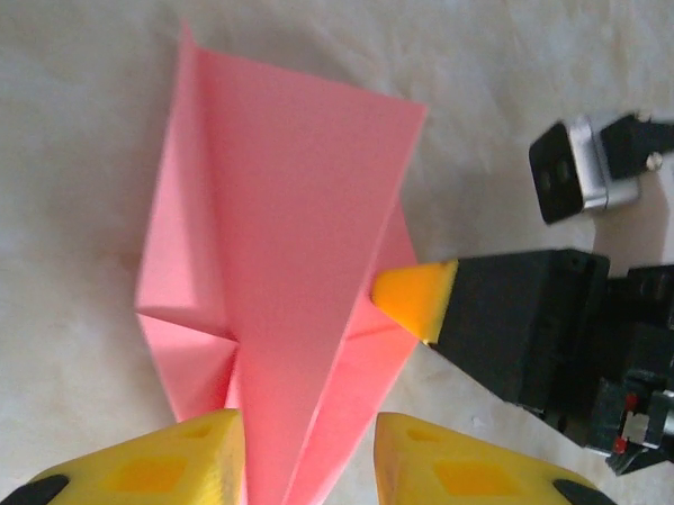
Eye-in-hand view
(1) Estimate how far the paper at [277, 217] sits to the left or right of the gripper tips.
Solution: 1.1 centimeters left
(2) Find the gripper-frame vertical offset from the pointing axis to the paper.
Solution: 2.6 centimeters up
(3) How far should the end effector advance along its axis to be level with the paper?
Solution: About 6.5 centimeters
